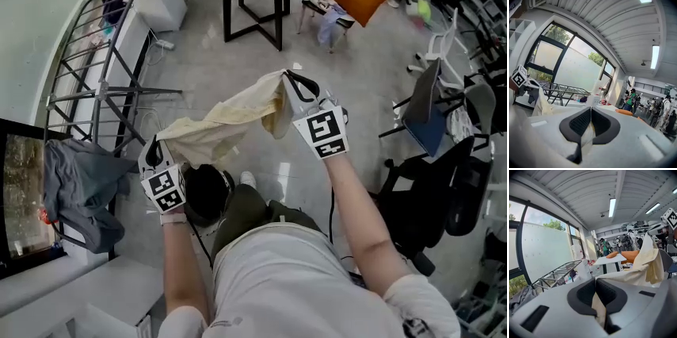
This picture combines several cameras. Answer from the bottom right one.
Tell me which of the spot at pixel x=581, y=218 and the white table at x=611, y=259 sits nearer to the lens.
The white table at x=611, y=259.
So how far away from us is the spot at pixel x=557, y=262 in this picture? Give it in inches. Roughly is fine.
48 in.
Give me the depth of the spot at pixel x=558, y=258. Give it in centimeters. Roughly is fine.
128 cm.
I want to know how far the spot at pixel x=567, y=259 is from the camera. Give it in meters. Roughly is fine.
1.65 m.
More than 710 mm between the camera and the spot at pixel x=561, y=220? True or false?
True.
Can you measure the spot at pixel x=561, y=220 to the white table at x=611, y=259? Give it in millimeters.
2212 mm.
